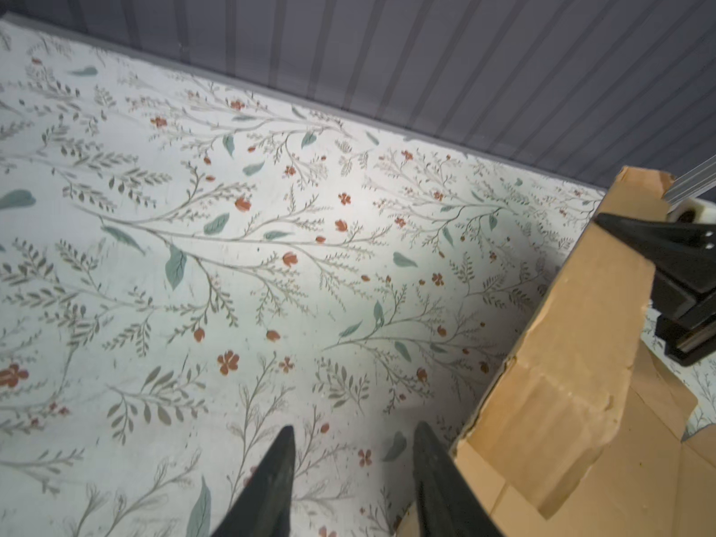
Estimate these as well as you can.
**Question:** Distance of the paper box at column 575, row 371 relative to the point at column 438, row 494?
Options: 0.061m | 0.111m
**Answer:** 0.111m

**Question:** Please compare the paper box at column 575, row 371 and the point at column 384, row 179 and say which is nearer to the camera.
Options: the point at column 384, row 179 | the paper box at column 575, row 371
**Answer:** the paper box at column 575, row 371

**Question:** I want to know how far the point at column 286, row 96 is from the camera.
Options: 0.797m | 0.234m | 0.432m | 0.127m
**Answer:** 0.432m

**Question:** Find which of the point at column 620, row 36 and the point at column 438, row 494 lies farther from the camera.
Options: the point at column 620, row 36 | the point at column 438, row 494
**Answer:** the point at column 620, row 36

